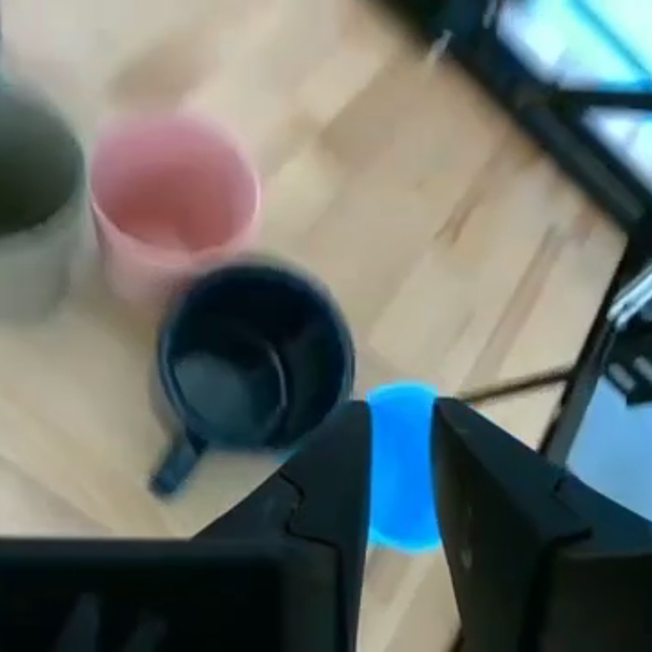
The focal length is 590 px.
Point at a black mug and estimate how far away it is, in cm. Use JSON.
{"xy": [254, 350], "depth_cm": 38.1}
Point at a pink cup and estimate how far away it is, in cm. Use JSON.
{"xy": [174, 182], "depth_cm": 32.4}
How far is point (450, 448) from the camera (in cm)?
8.7
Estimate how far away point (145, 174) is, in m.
0.307
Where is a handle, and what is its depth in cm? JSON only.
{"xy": [182, 459], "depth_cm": 34.0}
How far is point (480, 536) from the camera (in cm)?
7.3
